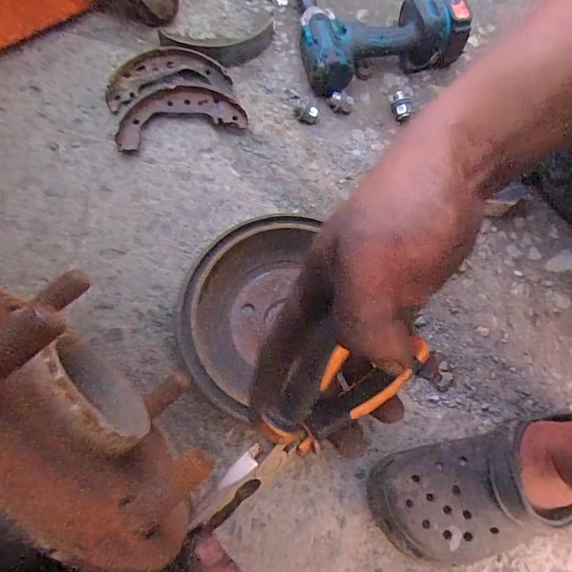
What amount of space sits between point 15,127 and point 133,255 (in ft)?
0.828

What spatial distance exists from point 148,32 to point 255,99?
0.639 feet

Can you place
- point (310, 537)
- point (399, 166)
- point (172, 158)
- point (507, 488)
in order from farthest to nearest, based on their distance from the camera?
point (172, 158) → point (310, 537) → point (507, 488) → point (399, 166)

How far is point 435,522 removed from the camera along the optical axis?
384 millimetres

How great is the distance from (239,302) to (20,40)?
1.603 feet

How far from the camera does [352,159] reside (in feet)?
1.895

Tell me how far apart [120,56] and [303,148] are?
0.990 ft

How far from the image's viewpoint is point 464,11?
54.8 cm

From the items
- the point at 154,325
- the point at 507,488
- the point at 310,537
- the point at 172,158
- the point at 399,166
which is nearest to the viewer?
the point at 399,166

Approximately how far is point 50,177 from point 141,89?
0.564 feet

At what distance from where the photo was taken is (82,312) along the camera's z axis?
1.576 ft

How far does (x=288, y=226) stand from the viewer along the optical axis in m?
0.465

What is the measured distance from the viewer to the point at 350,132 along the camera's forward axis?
0.588 meters

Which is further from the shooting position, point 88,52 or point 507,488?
point 88,52

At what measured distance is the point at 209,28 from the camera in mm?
629

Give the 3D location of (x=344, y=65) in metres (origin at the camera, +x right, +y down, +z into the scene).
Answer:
(0.084, -0.316, 0.575)

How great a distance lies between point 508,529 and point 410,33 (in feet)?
2.057

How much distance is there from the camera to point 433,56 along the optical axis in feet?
1.930

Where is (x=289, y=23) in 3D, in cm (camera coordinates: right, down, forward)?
(0.6, -41.2, 63.0)

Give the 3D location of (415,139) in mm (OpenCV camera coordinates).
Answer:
(53, -60, 165)

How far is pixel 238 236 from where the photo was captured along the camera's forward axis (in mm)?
455

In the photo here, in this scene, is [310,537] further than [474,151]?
Yes

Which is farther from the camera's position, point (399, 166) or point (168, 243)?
point (168, 243)
